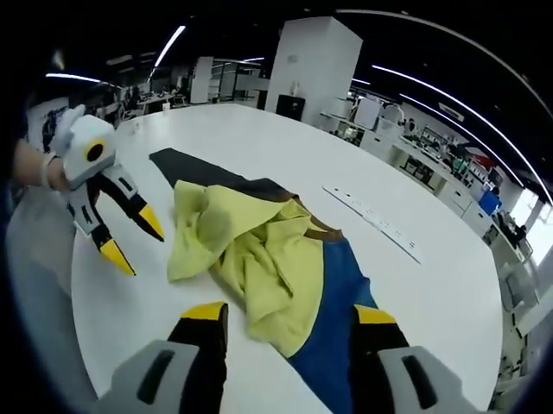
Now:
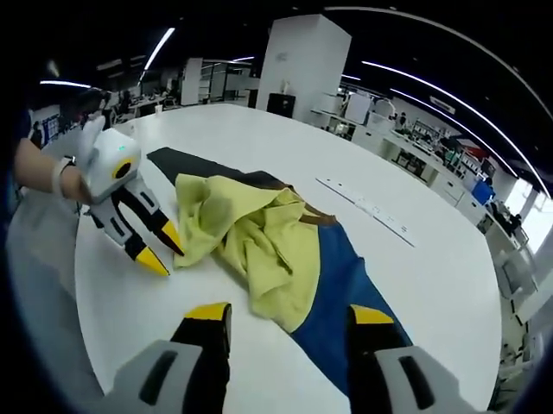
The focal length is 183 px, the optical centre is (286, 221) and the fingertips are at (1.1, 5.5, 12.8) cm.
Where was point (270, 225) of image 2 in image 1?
[272, 240]
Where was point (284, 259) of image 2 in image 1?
[285, 279]
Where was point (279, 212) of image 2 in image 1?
[282, 226]
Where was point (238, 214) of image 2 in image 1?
[237, 230]
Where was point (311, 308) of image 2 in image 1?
[311, 331]
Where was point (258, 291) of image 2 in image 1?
[256, 315]
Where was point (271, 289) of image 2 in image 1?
[269, 313]
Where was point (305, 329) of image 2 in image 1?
[303, 353]
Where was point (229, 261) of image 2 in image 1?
[227, 280]
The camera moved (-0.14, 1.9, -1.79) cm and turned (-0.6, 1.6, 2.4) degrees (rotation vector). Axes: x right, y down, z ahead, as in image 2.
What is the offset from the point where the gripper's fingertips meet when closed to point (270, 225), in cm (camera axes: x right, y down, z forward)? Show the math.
Match in image 1: (272, 240)
Lens distortion: small
With the camera's turn undone = (272, 240) rotated by (0.6, -1.6, -2.4) degrees = (268, 239)
Parallax in y = 239 - 225 = 14 px
Pixels from centre = 239 - 221 = 18 px
Depth = (focal length × move down - pixels from centre × move ahead) / parallax = (183 × 1.9 - 18 × (-1.79)) / 14 = (347.7 - (-32.22)) / 14 = 379.92 / 14 = 27.1 cm
Right of the camera = (x - centre x) × depth / focal length = (270 - 286) × 27.1 / 183 = -2.4 cm
Down from the camera = (y - centre y) × depth / focal length = (225 - 221) × 27.1 / 183 = 0.6 cm
Offset = (right, down, depth) - fingertips = (-2.4, 0.6, 27.1) - (1.1, 5.5, 12.8) = (-3.5, -4.9, 14.3) cm
If I closed now, would that point be between the fingertips? no
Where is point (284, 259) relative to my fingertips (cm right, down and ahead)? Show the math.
Match in image 1: (285, 279)
Lens distortion: too large to triangulate
Estimated depth ≈ 22.6 cm
Right of the camera = (x - centre x) × depth / focal length = (284 - 286) × 22.6 / 183 = -0.2 cm
Down from the camera = (y - centre y) × depth / focal length = (259 - 221) × 22.6 / 183 = 4.7 cm
Offset = (right, down, depth) - fingertips = (-0.2, 4.7, 22.6) - (1.1, 5.5, 12.8) = (-1.3, -0.8, 9.8) cm
If I closed now, would that point be between the fingertips? no
